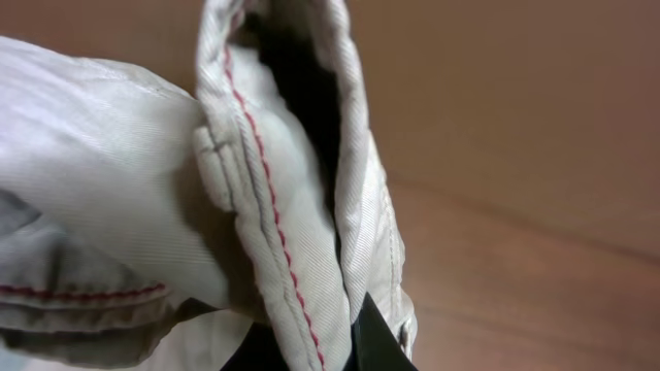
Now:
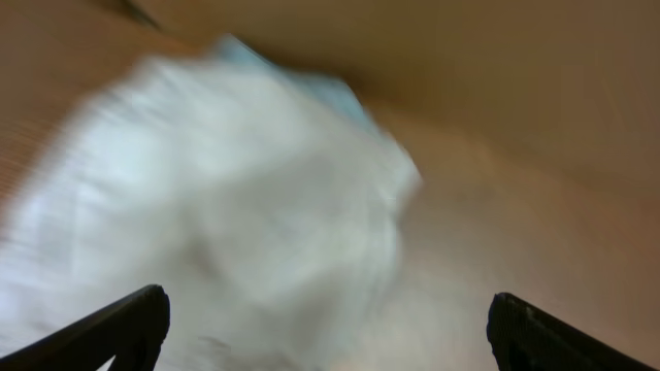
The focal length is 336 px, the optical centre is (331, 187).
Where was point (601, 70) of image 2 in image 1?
[369, 92]
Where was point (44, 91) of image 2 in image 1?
out of view
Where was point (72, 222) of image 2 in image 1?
out of view
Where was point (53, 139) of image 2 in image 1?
out of view
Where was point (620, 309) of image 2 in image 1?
[423, 275]
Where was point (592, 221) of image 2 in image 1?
[401, 212]
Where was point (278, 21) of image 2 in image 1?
[137, 50]
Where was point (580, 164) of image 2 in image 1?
[390, 172]
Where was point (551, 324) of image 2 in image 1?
on the gripper
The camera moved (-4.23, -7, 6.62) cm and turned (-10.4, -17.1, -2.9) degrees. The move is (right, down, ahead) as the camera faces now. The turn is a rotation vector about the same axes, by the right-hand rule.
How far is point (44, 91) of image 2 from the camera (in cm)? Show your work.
In image 1: out of view, so can't triangulate
Estimated depth ≈ 35.6 cm
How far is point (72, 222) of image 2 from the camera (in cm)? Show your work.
In image 1: out of view, so can't triangulate
Estimated depth ≈ 24.5 cm
